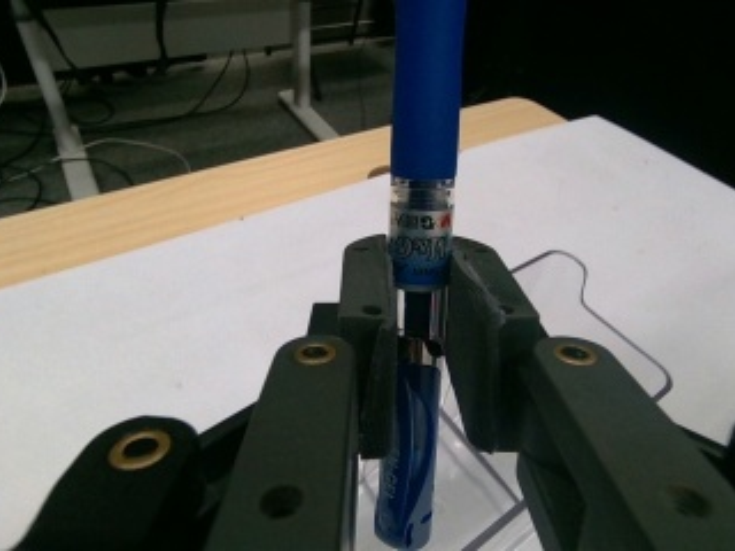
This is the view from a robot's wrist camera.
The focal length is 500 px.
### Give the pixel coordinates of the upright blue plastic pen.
(423, 138)

